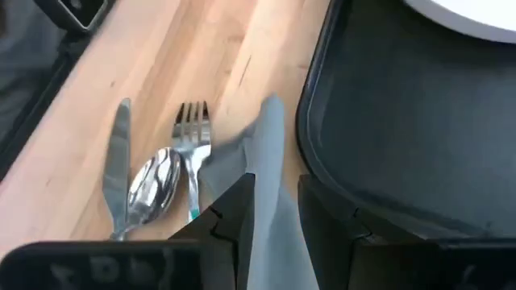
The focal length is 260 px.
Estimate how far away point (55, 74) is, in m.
0.23
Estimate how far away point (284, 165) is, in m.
0.20
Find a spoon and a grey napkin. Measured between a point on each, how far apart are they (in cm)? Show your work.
Spoon: pixel (155, 182), depth ≈ 18.8 cm
Grey napkin: pixel (251, 154), depth ≈ 19.7 cm
Difference in the image plane ≈ 7.2 cm
Depth difference = 19.7 - 18.8 = 0.9 cm
Total distance = sqrt(difference in the image plane^2 + depth difference^2) = sqrt(7.2^2 + 0.9^2) = 7.3 cm
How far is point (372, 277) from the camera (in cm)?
5.2
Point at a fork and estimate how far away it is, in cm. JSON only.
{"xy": [192, 127], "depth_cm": 20.7}
